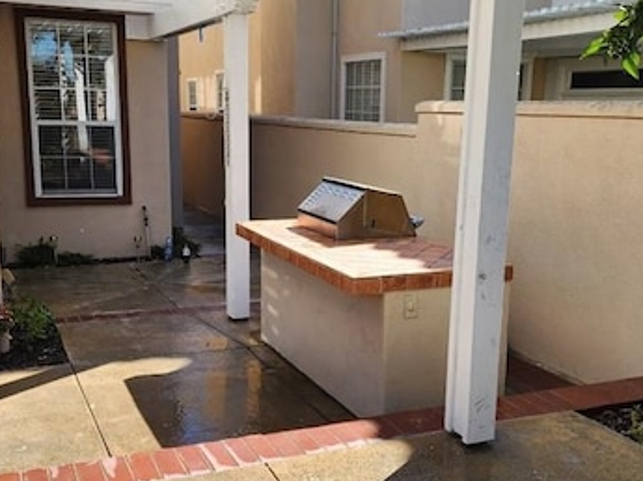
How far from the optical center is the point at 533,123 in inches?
231

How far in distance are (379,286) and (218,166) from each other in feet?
33.8

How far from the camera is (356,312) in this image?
5040 millimetres

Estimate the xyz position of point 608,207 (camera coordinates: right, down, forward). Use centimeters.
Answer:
(192, -22, 517)

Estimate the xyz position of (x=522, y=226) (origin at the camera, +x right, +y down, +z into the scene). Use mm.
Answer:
(1566, -107, 6046)

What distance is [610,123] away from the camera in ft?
16.8

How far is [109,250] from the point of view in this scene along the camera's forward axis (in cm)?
1048

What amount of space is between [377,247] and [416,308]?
0.81 meters

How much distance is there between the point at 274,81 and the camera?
1424cm

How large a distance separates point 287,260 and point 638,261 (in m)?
2.33

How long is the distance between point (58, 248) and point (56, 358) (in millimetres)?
4340

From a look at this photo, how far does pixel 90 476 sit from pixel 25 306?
140 inches

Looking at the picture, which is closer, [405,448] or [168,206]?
[405,448]

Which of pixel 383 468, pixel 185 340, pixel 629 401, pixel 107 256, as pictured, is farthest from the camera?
pixel 107 256

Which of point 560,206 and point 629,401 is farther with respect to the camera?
point 560,206

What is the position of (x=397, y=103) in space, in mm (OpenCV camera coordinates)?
(1141, -2025, 11711)

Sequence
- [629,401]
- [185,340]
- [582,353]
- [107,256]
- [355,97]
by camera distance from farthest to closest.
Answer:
[355,97]
[107,256]
[185,340]
[582,353]
[629,401]

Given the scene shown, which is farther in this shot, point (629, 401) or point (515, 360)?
point (515, 360)

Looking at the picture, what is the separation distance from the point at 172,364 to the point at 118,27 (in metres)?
5.55

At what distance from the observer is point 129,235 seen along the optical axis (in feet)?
34.6

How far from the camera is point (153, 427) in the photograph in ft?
15.8

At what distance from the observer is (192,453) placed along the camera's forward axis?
3.65 metres

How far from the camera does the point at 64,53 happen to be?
9.96 m
